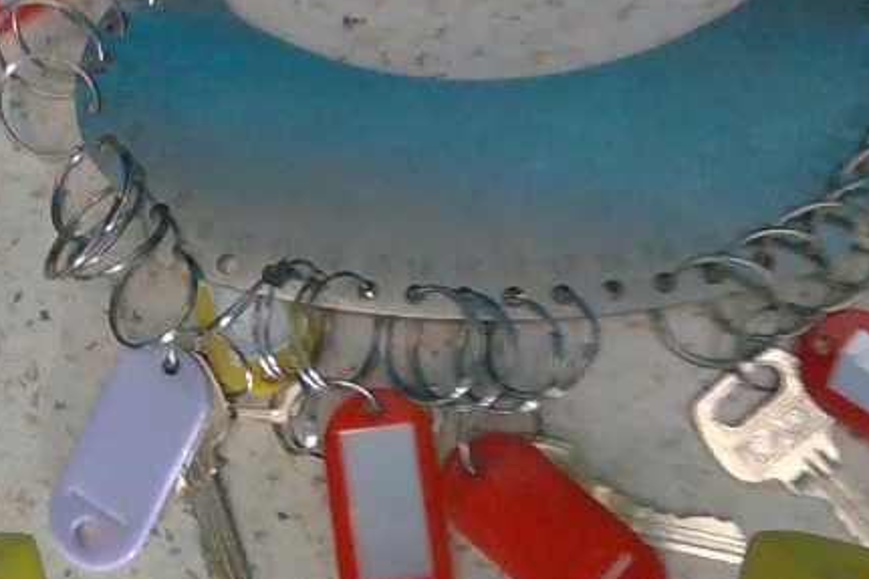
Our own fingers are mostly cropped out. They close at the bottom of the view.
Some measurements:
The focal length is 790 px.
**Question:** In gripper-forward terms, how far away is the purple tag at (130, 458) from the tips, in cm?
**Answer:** 6.0 cm

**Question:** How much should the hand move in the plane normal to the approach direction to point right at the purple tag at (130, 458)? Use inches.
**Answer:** Left 2.1 in / down 1.3 in

